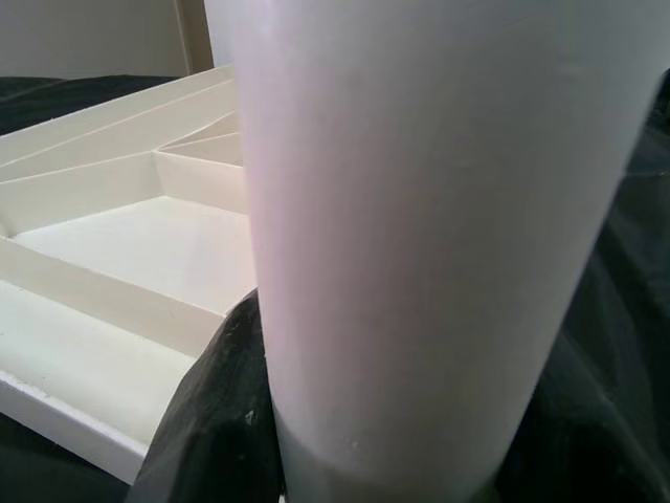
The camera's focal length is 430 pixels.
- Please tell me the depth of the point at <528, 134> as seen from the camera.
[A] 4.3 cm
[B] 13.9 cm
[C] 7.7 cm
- A
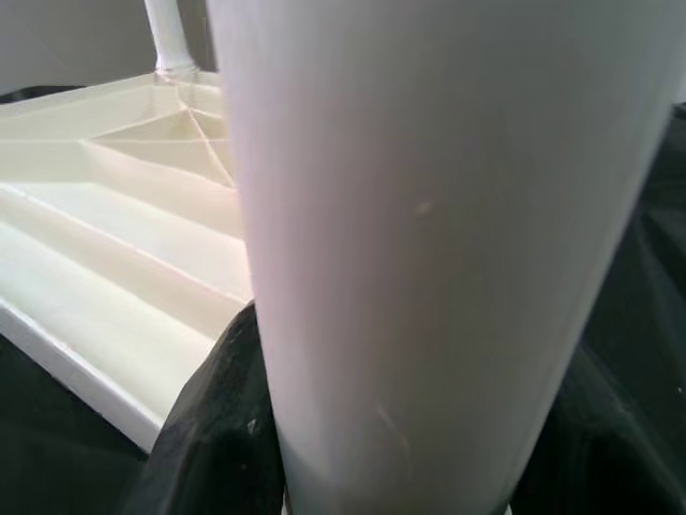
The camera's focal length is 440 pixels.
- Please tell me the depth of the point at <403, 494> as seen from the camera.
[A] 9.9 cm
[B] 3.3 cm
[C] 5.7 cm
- C
